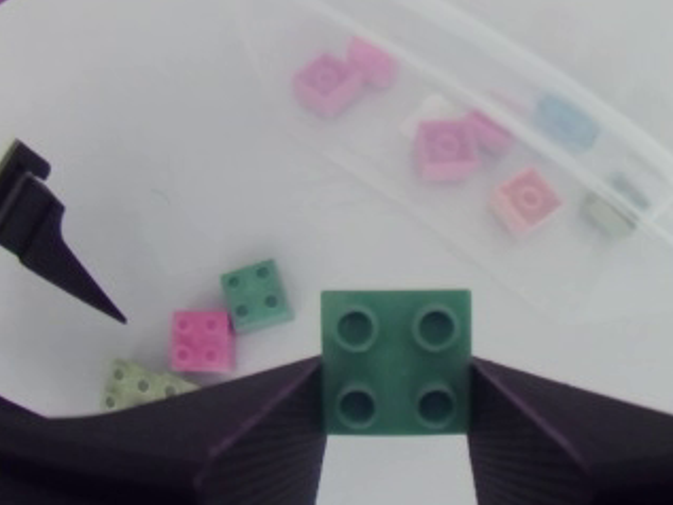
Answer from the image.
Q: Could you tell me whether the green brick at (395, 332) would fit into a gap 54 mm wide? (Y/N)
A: Y.
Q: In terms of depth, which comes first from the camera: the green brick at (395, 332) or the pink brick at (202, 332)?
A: The green brick.
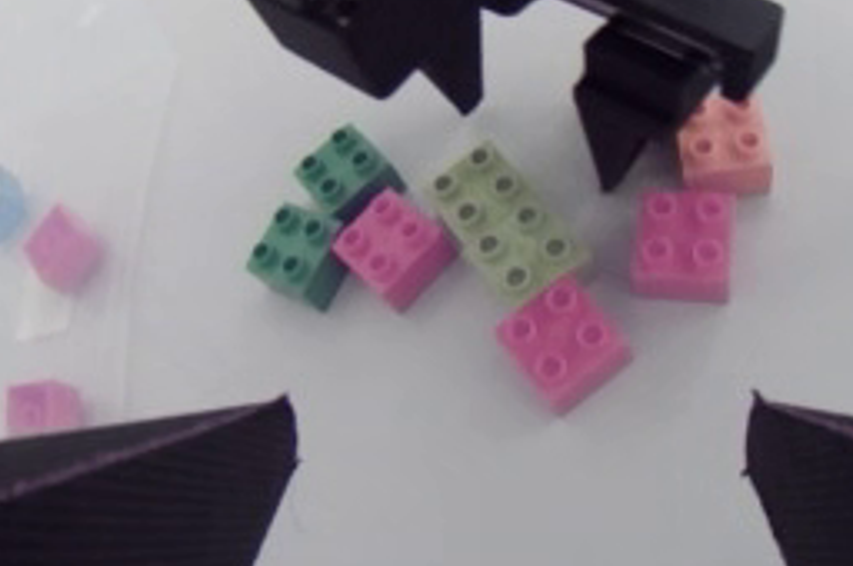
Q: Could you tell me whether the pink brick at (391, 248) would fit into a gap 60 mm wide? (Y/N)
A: Y.
